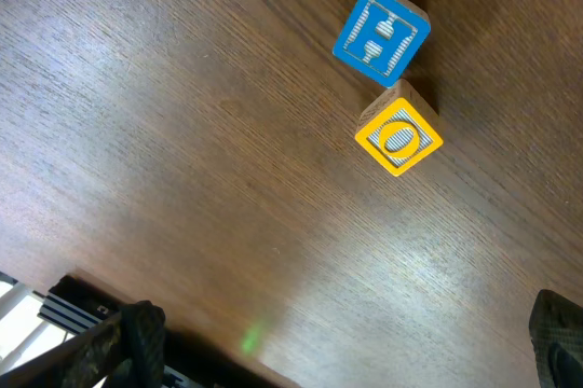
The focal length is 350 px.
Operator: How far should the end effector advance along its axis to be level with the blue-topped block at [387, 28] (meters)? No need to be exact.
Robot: 0.08 m
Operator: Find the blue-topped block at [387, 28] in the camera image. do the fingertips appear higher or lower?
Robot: Lower
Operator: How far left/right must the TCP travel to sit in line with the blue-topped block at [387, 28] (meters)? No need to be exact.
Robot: Right 0.02 m
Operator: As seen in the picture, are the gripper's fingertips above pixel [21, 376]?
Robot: Yes
